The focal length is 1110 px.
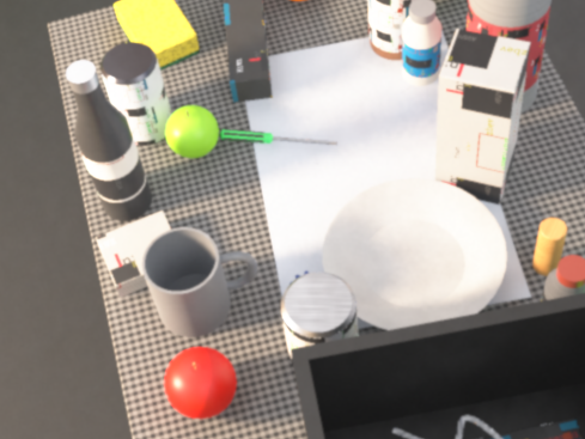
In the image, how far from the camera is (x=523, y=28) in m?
1.203

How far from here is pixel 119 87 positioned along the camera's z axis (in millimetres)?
1259

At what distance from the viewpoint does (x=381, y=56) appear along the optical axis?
1398mm

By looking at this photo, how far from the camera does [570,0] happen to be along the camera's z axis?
7.599 feet

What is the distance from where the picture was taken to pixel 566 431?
1070 mm

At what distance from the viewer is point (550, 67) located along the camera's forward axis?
53.79 inches

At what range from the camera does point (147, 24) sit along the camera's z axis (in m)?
1.415
